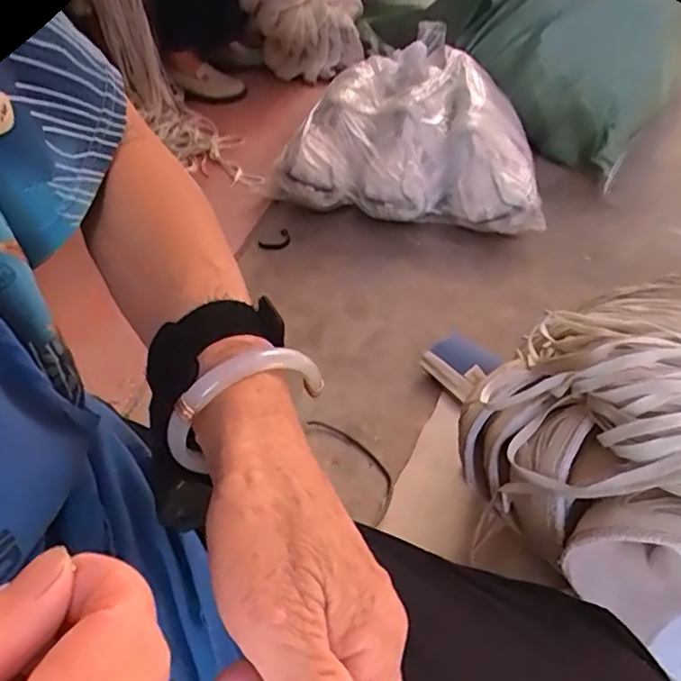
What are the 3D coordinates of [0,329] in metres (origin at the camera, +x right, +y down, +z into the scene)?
(-0.135, -0.004, 0.237)

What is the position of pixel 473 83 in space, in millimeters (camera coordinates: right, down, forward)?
(267, -518, 1206)

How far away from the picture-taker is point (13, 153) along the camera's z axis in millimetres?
247

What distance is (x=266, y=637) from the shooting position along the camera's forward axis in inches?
6.83

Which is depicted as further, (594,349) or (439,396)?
(439,396)

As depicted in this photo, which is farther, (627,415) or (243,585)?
(627,415)

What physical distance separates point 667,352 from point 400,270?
0.710 meters

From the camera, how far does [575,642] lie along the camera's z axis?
0.957ft

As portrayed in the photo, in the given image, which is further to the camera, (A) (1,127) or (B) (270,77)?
(B) (270,77)

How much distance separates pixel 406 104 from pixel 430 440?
637 mm

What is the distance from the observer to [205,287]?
10.06 inches

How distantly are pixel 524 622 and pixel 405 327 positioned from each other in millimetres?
695

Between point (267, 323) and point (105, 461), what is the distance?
0.452 ft

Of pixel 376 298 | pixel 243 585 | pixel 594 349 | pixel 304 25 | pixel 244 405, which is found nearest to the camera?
pixel 243 585

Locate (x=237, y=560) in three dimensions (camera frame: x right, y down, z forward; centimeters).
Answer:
(-3.2, 6.8, 18.4)

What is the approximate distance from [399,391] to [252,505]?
2.411ft

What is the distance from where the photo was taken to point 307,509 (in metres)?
0.198

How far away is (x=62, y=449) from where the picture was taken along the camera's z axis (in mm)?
265

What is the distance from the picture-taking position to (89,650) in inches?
5.06

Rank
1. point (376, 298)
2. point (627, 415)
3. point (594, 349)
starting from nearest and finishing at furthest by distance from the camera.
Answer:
point (627, 415) → point (594, 349) → point (376, 298)

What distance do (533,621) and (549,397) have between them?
0.690 feet

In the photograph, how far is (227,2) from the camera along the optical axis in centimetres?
149.5

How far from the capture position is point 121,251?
29.1 centimetres
